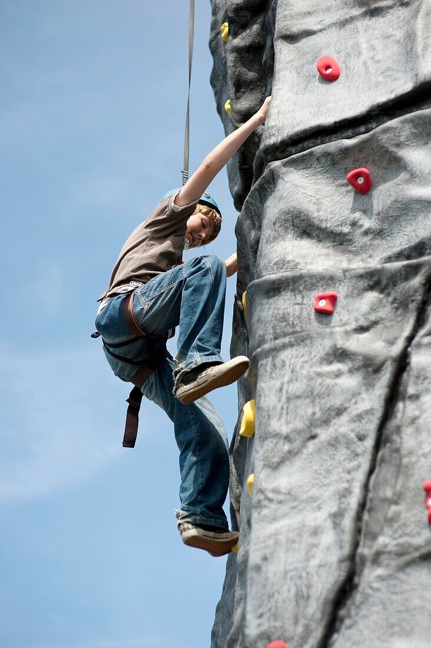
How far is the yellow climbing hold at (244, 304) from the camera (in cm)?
933.2
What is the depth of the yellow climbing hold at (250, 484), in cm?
777.0
